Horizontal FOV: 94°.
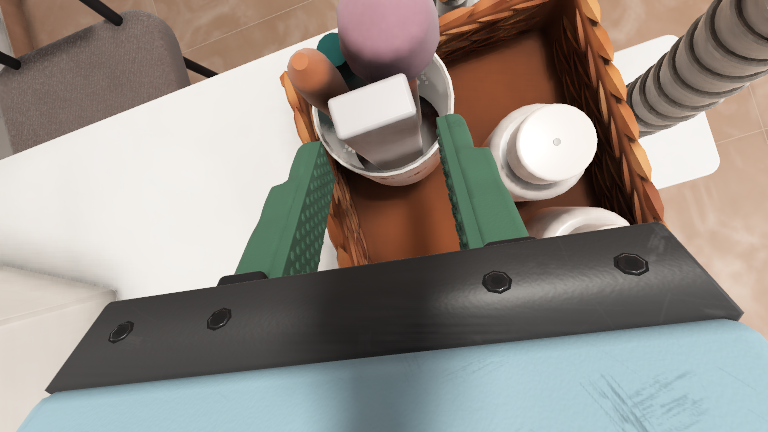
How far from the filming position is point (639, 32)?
3.306 ft

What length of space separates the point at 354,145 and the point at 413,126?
0.97 inches

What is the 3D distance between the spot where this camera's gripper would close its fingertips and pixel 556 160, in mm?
95

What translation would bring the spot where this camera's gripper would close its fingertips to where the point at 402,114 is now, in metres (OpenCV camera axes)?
(0.007, -0.008, -0.025)

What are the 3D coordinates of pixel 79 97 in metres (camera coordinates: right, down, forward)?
(-0.594, -0.231, 0.699)

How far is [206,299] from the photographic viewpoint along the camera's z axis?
7.1 cm

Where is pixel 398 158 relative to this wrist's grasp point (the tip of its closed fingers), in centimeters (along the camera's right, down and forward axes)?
(0.9, -0.5, 5.7)

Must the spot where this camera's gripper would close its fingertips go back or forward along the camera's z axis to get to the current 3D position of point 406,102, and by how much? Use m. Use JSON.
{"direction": "back", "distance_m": 0.025}

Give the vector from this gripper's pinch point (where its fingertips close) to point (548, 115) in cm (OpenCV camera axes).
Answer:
(8.5, -2.4, 3.3)

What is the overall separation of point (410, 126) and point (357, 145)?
2.2 cm

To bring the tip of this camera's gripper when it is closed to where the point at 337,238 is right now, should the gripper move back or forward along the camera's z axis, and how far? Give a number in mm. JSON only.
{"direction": "forward", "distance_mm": 92}

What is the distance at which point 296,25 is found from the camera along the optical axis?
1141 millimetres

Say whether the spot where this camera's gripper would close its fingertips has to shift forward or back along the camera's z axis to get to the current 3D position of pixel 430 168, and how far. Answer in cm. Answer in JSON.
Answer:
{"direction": "forward", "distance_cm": 10.4}

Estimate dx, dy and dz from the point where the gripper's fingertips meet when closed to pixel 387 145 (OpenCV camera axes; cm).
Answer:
(0.2, -0.4, 1.2)

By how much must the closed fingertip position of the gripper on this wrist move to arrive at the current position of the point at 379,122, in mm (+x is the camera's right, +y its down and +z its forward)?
(-1, -5, -23)

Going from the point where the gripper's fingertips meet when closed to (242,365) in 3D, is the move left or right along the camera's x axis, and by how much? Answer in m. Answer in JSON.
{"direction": "left", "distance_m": 0.022}

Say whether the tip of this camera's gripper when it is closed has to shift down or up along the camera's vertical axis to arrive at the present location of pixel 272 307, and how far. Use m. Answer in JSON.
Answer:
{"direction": "down", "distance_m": 0.045}

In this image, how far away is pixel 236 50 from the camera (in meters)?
1.171

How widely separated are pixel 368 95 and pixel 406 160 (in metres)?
0.099

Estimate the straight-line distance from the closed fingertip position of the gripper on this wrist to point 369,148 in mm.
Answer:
9
